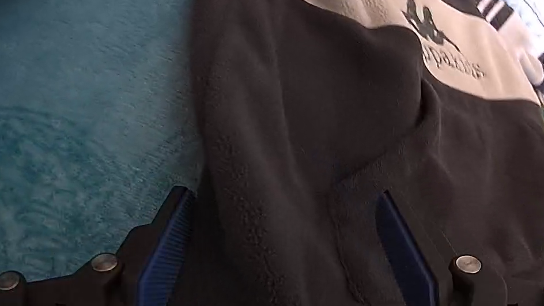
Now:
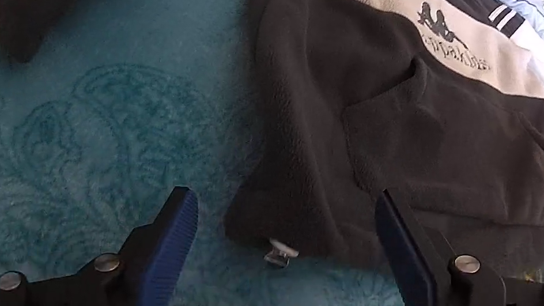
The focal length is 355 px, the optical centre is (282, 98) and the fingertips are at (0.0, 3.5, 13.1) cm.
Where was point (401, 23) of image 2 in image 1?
[400, 42]
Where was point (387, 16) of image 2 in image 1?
[381, 34]
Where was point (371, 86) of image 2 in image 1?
[368, 140]
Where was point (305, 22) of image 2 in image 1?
[277, 49]
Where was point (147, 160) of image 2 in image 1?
[29, 250]
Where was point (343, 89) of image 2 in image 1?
[328, 144]
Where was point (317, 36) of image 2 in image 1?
[292, 67]
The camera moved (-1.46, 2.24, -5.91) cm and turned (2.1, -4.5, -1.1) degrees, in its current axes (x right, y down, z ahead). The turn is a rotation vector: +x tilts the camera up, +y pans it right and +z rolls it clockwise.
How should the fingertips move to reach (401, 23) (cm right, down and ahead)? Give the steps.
In image 1: (400, 42)
Lens distortion: too large to triangulate
Depth ~ 25.5 cm
Right of the camera ~ 9.1 cm
Down from the camera ~ -5.7 cm
From the fingertips = (right, down, depth) - fingertips = (9.1, -5.7, 25.5) - (0.0, 3.5, 13.1) = (9.1, -9.2, 12.4) cm
If I closed now, would that point be between the fingertips? no
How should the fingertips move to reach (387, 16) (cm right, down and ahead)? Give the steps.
In image 1: (381, 34)
Lens distortion: too large to triangulate
Depth ~ 25.1 cm
Right of the camera ~ 7.8 cm
Down from the camera ~ -6.1 cm
From the fingertips = (right, down, depth) - fingertips = (7.8, -6.1, 25.1) - (0.0, 3.5, 13.1) = (7.8, -9.6, 12.0) cm
If I closed now, would that point be between the fingertips? no
